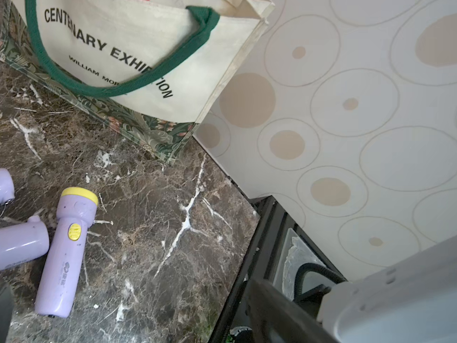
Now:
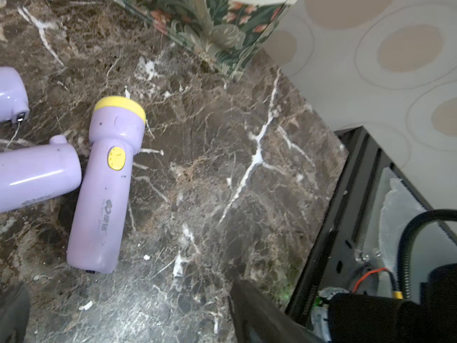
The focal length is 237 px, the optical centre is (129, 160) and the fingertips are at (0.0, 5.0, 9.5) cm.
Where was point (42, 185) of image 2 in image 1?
[20, 252]
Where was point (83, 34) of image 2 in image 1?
[57, 136]
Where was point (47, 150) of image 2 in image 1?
[25, 227]
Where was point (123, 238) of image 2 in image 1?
[77, 291]
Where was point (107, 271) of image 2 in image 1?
[63, 315]
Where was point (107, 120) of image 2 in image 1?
[69, 205]
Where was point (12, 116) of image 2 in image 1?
[1, 202]
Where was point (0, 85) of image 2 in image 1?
out of view
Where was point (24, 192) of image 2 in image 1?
[7, 258]
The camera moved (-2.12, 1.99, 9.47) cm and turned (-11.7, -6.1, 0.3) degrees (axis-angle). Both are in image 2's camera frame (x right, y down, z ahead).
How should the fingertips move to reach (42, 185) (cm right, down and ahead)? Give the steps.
In image 1: (20, 252)
Lens distortion: small, but non-square pixels can throw off triangulation
Depth ≈ 15.7 cm
Right of the camera = (x - centre x) · depth / focal length = (42 - 129) · 15.7 / 237 = -5.8 cm
Down from the camera = (y - centre y) · depth / focal length = (185 - 160) · 15.7 / 237 = 1.7 cm
From the fingertips = (right, down, depth) - fingertips = (-5.8, 1.7, 15.7) - (0.0, 5.0, 9.5) = (-5.8, -3.3, 6.2) cm
Between the fingers? no
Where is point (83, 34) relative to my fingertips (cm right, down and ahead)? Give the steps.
In image 1: (57, 136)
Lens distortion: small, but non-square pixels can throw off triangulation
Depth ≈ 25.1 cm
Right of the camera ≈ -4.8 cm
Down from the camera ≈ -12.4 cm
From the fingertips = (right, down, depth) - fingertips = (-4.8, -12.4, 25.1) - (0.0, 5.0, 9.5) = (-4.8, -17.4, 15.6) cm
Between the fingers? no
